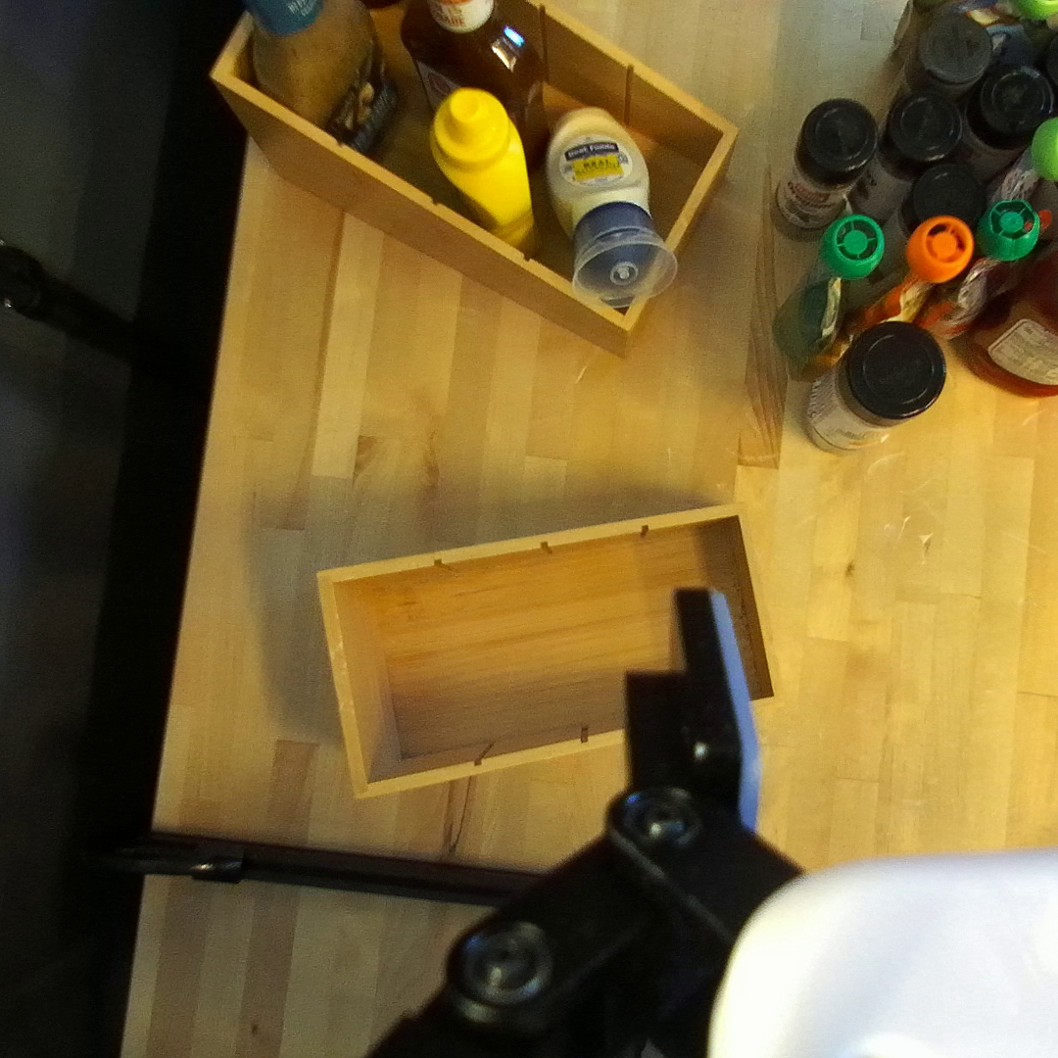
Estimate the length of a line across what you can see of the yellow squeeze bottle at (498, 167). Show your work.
Actual size ~ 4.2 cm
Edges: (458, 189), (524, 155)
Apparent size = sqrt((524 - 458)**2 + (189 - 155)**2) = 74 px
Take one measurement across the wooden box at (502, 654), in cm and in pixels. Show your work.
Actual size ~ 26.3 cm
Edges: (335, 685), (756, 608)
Apparent size = sqrt((756 - 335)**2 + (685 - 608)**2) = 428 px
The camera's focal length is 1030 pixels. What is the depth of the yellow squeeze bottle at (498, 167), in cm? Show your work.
Distance = focal length * actual size / apparent size = 1030 * 4.2 / 74 = 58.5 cm
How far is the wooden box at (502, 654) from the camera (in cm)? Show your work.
Distance = focal length * actual size / apparent size = 1030 * 26.3 / 428 = 63.3 cm
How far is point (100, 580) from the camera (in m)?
0.853
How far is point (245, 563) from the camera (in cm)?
68.4
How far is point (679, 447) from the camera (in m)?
0.687
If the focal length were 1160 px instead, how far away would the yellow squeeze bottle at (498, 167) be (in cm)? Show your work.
Distance = focal length * actual size / apparent size = 1160 * 4.2 / 74 = 65.8 cm
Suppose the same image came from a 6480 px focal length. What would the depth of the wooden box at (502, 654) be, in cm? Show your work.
Distance = focal length * actual size / apparent size = 6480 * 26.3 / 428 = 398.2 cm
